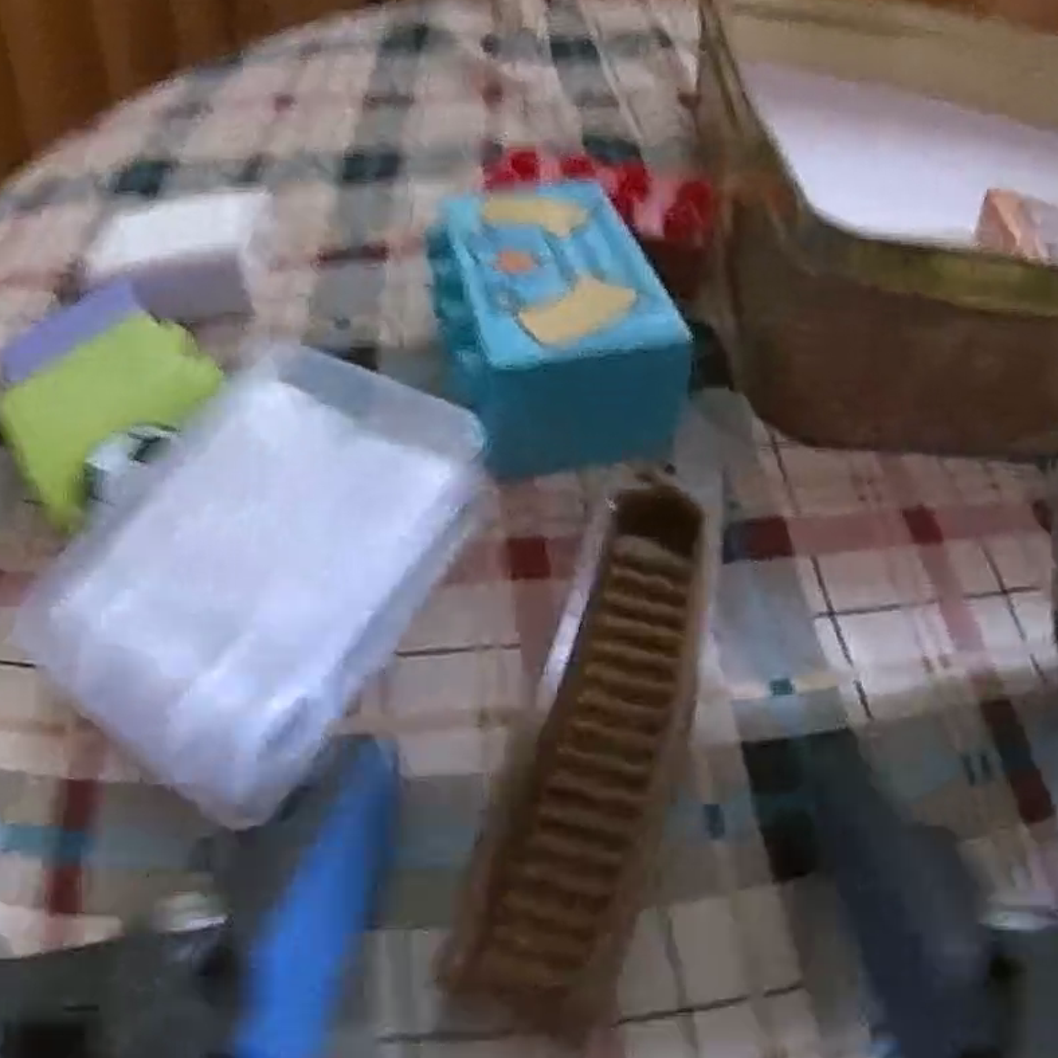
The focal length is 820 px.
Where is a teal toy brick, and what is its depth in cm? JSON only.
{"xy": [569, 321], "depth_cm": 14.9}
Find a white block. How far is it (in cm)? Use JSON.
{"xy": [179, 247], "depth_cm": 18.0}
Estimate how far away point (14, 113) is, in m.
0.680
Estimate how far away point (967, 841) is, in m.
0.123
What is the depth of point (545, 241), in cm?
16.6
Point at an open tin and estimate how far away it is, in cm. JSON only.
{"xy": [1026, 375], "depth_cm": 15.8}
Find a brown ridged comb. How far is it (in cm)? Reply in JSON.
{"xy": [595, 765], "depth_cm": 11.5}
